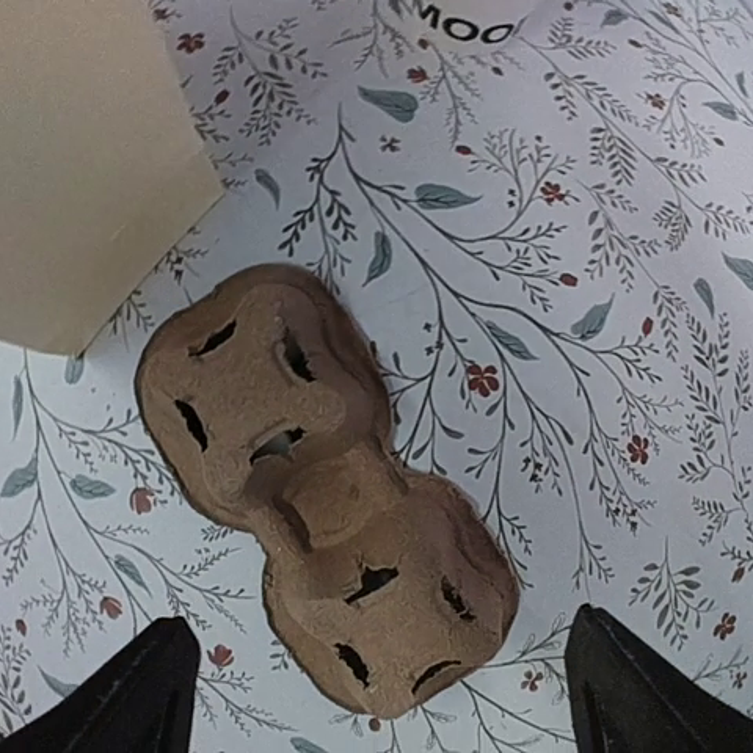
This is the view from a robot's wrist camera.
What lateral correction lines the TCP up with the brown cup carrier?
Right: 0.6cm
How much more must the gripper move forward for its fingers to be level with the brown cup carrier?
Approx. 7.0cm
